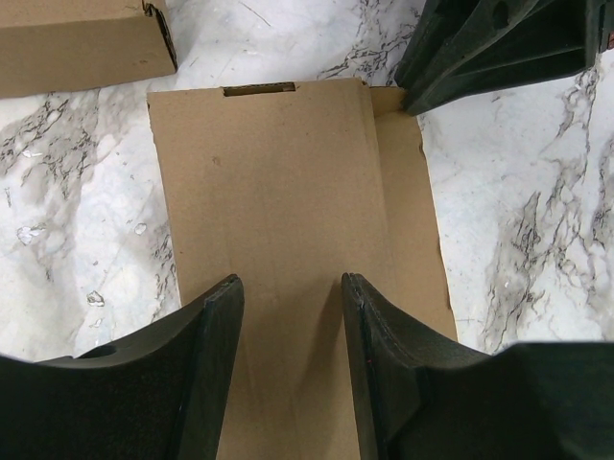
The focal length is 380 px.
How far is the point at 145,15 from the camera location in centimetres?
15.2

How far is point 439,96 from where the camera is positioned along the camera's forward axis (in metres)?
0.184

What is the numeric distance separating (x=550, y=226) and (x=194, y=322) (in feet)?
0.764

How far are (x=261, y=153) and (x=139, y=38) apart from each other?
0.254 feet

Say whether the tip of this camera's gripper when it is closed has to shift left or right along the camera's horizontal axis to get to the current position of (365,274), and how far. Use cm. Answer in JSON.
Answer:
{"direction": "right", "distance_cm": 3.0}

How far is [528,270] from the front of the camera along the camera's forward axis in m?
0.233

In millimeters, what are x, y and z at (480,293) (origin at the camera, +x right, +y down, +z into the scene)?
(102, 35, 226)

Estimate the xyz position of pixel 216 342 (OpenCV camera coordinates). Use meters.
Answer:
(-0.026, 0.030, 0.105)

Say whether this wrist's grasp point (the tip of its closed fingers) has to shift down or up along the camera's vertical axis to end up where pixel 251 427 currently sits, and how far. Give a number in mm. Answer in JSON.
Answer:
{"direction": "down", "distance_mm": 56}

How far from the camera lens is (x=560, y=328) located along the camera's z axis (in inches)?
9.24

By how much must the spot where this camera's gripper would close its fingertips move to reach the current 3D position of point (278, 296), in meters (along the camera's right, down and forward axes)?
(-0.006, 0.006, 0.002)

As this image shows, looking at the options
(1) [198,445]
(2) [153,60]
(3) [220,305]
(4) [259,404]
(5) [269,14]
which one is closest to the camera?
(1) [198,445]

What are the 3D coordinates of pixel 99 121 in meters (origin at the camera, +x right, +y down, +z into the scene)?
(-0.110, -0.059, 0.193)

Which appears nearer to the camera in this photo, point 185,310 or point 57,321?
point 185,310

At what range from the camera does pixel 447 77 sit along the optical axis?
6.65 inches

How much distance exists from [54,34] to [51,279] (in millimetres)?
112

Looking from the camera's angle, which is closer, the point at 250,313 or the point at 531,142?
the point at 250,313

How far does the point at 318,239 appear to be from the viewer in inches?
6.11

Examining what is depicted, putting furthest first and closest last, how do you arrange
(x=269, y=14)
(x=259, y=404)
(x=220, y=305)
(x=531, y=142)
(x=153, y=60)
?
(x=531, y=142) > (x=269, y=14) > (x=153, y=60) > (x=259, y=404) > (x=220, y=305)

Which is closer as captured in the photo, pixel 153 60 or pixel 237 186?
pixel 237 186

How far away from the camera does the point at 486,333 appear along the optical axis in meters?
0.226

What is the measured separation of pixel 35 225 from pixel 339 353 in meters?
0.162

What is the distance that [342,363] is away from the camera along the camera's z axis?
15.3 cm

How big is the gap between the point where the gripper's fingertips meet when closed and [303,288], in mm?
7

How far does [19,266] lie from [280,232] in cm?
13.6

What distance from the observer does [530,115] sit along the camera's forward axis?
239mm

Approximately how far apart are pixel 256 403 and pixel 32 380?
11.7 centimetres
